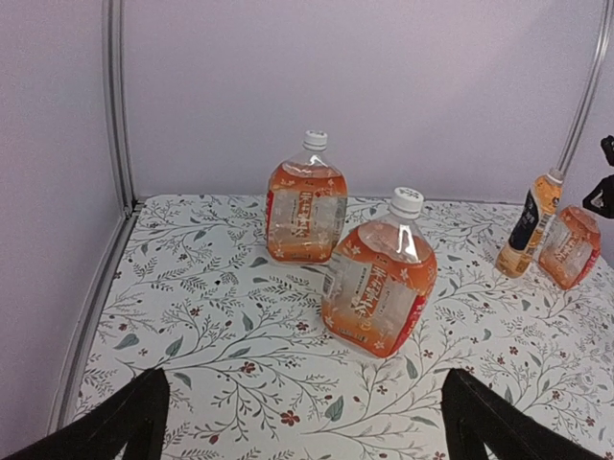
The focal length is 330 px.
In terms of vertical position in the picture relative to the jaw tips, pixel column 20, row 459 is further down.
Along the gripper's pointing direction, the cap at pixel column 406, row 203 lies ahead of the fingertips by 20.4 centimeters.
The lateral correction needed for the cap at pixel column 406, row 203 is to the right.
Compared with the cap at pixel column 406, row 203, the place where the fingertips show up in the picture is lower.
